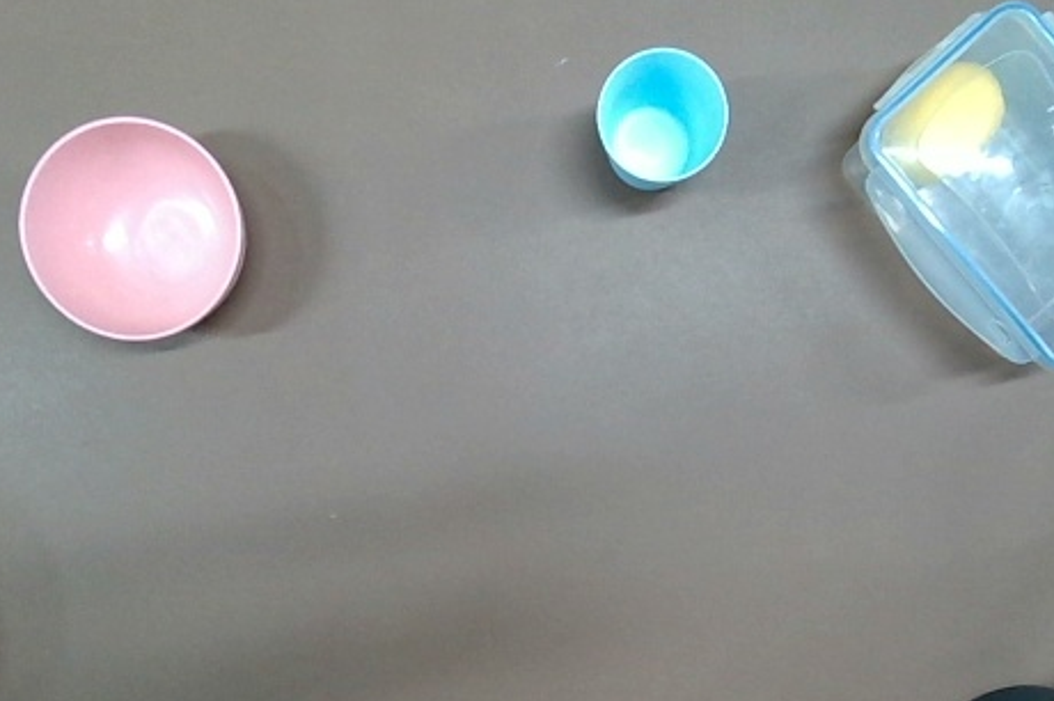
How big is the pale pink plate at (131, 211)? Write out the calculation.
Physical span ≈ 13.6 cm
Opposite edges: (55, 305), (207, 152)
Span in the image = √((207 - 55)² + (305 - 152)²) = 216 px
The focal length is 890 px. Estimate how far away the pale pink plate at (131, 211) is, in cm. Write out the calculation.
Depth = focal length × physical span / span in the image = 890 × 13.6 / 216 = 56.0 cm
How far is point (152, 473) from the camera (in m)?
0.609
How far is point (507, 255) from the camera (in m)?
0.598
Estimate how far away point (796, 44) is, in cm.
58.6
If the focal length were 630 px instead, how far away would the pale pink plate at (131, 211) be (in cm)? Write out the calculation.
Depth = focal length × physical span / span in the image = 630 × 13.6 / 216 = 39.7 cm
